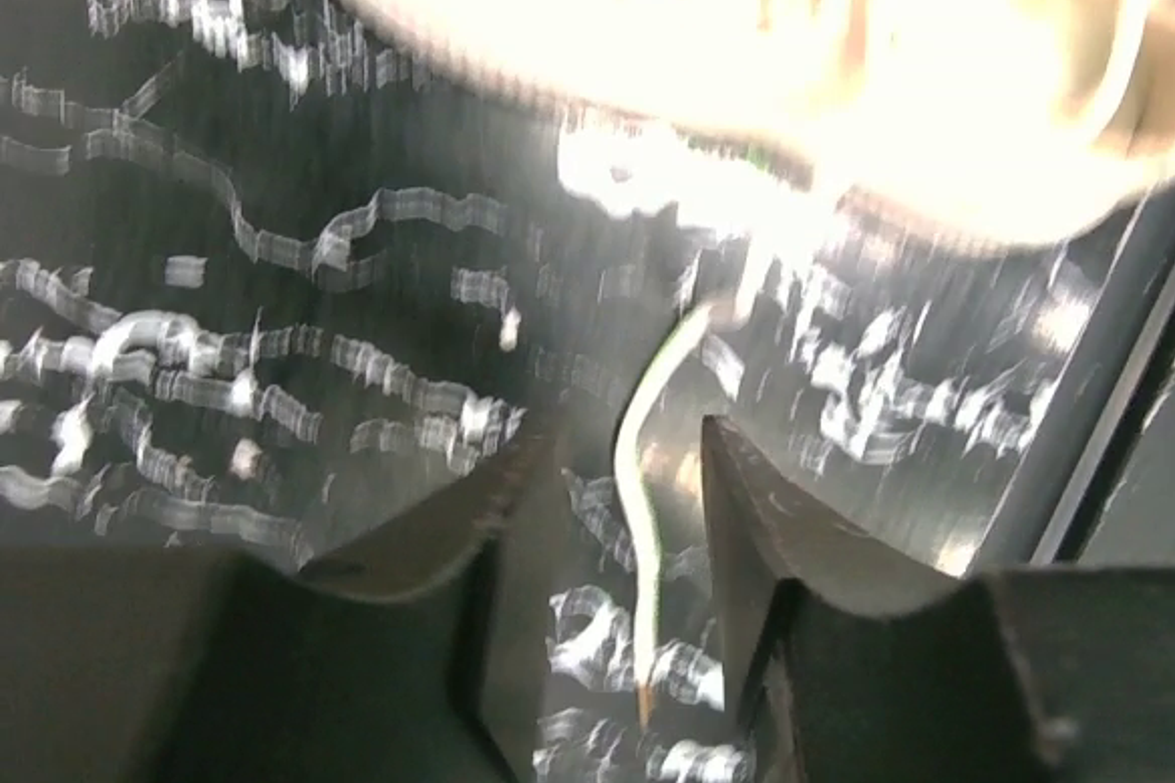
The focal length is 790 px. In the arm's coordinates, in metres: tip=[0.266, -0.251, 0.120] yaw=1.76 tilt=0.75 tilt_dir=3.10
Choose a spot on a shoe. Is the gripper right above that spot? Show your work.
Shoe: pixel (954, 55)
Spot straight below the gripper: (572, 343)
Error right in the picture ≈ 0.080 m
Error up in the picture ≈ 0.079 m
Picture right, in the arm's axes = (cos(yaw), sin(yaw)) = (cos(1.76), sin(1.76)) = (-0.188, 0.982)
Picture up, in the arm's axes = (-sin(yaw), cos(yaw)) = (-0.982, -0.188)
Move = error right × picture right + error up × picture up = 0.080 × (-0.188, 0.982) + 0.079 × (-0.982, -0.188) = (-0.093, 0.064) m
Target = tip + move = (0.266, -0.251) + (-0.093, 0.064) = (0.173, -0.187) m
Distance to move = √((-0.093)² + 0.064²) = 0.113 m
Lined up (within 0.02 m)? 0.113 ≥ 0.02, so no
